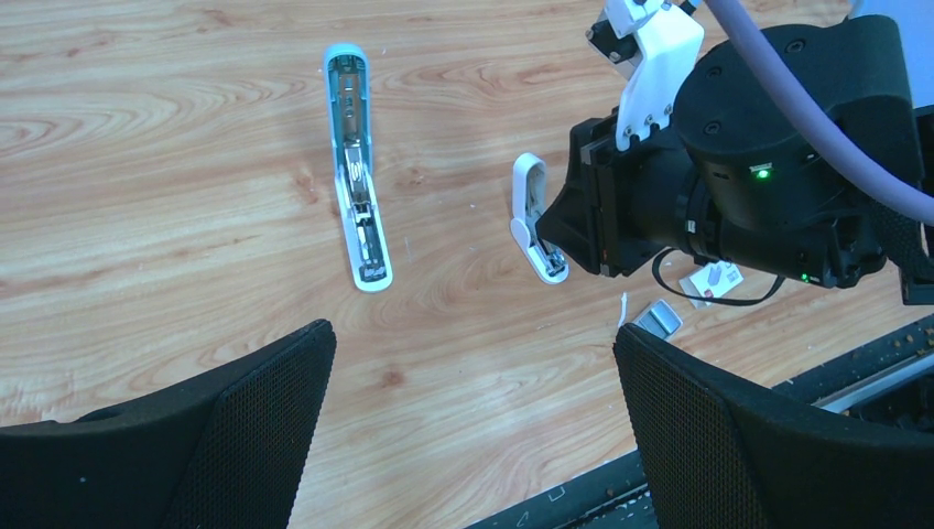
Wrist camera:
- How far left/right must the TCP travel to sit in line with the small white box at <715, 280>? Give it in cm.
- Something like 21.8 centimeters to the right.
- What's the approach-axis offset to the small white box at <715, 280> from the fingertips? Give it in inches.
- Around 7.7 inches to go.
